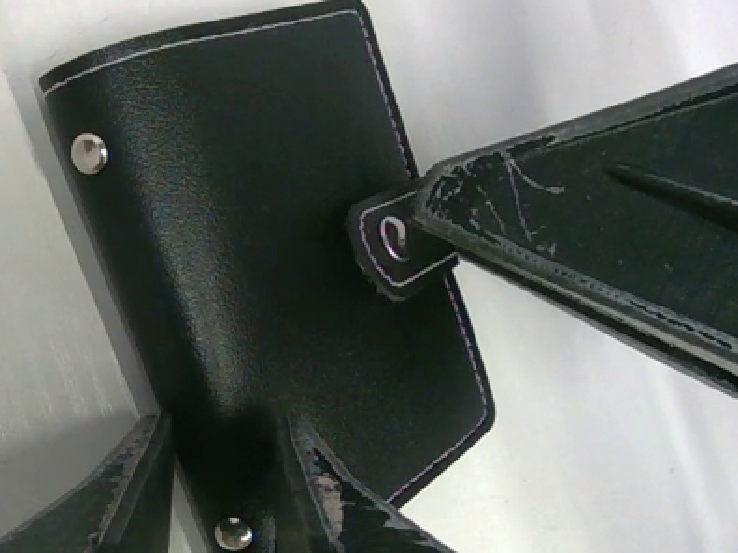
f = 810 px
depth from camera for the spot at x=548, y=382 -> Close to 9.7 in.
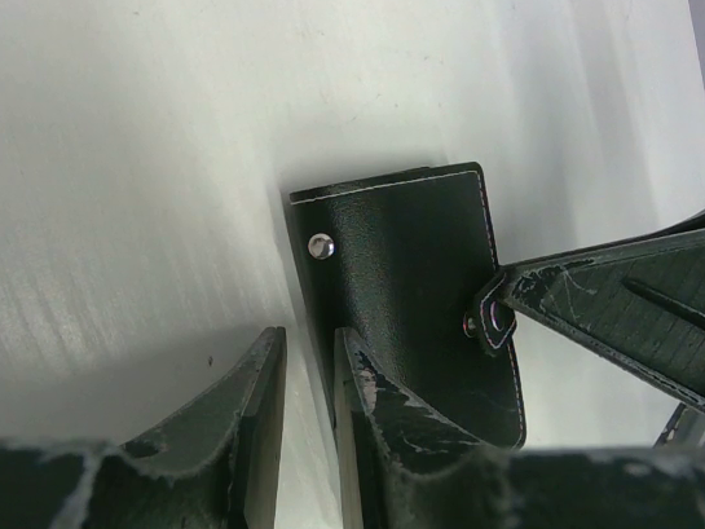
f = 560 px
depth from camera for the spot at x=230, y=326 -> Close to 5.6 in.
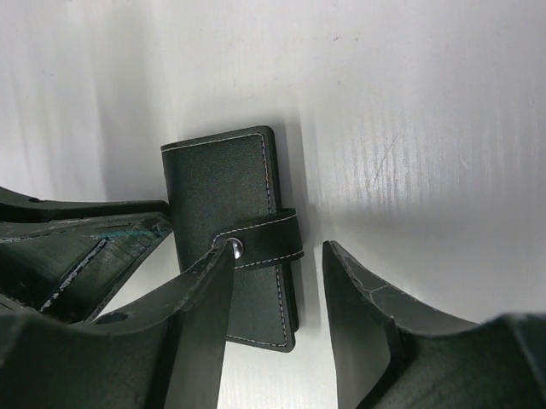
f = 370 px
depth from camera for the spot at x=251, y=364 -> Close to 8.2 in.
